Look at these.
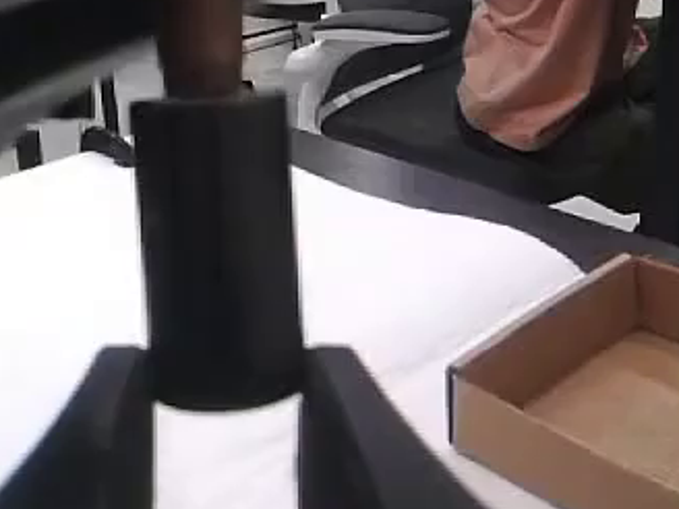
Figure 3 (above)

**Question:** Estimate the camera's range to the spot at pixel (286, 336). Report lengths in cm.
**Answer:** 11.6 cm

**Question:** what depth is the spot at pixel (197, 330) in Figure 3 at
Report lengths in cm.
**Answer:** 11.3 cm

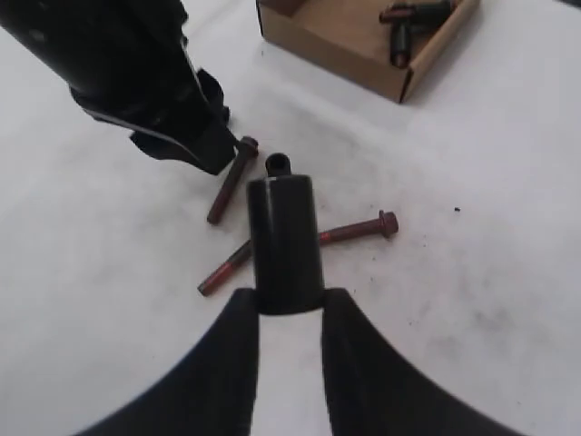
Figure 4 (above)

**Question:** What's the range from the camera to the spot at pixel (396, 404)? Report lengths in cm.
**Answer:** 6.8 cm

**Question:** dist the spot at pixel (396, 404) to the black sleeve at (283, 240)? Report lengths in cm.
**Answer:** 5.1 cm

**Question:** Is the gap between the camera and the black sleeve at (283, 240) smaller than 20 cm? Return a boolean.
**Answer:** true

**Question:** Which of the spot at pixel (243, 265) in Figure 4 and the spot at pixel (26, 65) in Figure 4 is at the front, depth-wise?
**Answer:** the spot at pixel (243, 265) in Figure 4

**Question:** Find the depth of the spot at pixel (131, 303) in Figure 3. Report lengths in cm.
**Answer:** 60.0 cm

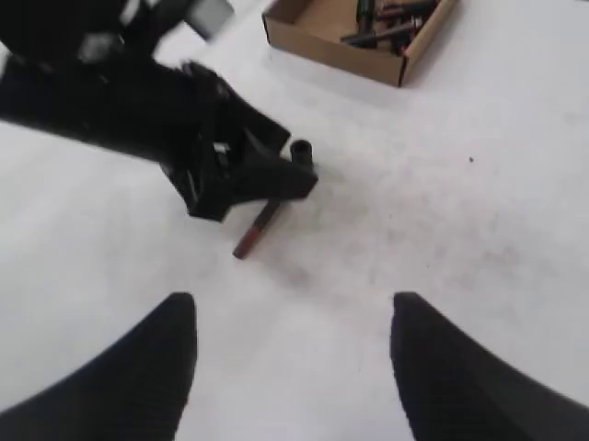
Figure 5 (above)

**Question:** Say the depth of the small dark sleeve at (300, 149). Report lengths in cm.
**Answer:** 36.9 cm

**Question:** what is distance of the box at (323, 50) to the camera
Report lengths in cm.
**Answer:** 43.2 cm

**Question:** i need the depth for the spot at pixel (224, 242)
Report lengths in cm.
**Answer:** 35.6 cm

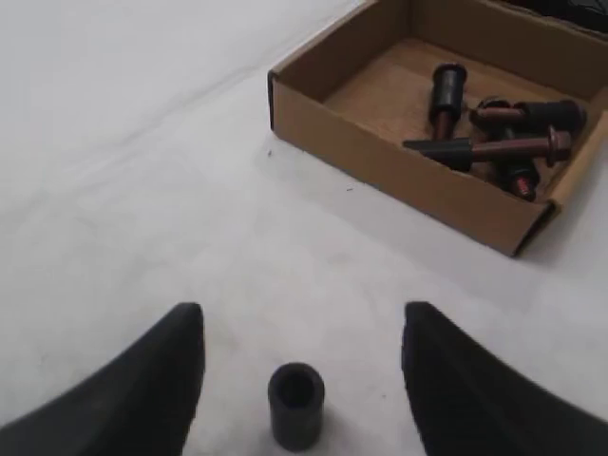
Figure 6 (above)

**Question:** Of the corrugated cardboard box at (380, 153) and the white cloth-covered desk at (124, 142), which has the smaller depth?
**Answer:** the corrugated cardboard box

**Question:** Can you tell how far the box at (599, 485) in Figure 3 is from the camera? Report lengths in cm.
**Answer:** 42.4 cm

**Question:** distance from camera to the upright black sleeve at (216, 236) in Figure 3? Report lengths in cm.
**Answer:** 11.1 cm

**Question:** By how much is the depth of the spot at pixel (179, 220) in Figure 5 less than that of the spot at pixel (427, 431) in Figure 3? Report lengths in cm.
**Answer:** 11.5 cm

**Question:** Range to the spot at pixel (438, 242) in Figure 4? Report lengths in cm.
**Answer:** 31.3 cm

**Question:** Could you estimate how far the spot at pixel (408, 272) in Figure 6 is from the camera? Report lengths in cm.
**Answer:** 21.0 cm

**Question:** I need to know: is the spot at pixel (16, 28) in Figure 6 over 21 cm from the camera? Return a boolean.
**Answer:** true

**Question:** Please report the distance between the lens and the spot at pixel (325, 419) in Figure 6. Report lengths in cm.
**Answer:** 16.7 cm

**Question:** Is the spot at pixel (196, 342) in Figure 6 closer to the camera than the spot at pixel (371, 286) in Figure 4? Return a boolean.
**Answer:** true

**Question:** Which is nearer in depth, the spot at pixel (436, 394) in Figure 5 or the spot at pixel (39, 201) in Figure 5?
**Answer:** the spot at pixel (436, 394) in Figure 5

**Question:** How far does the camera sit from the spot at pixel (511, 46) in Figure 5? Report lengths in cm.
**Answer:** 43.2 cm

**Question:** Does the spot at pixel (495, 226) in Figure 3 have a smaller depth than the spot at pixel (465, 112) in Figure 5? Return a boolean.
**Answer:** false

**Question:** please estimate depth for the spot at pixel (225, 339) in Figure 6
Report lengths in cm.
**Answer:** 18.7 cm

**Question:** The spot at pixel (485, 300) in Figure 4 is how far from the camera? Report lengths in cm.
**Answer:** 29.2 cm

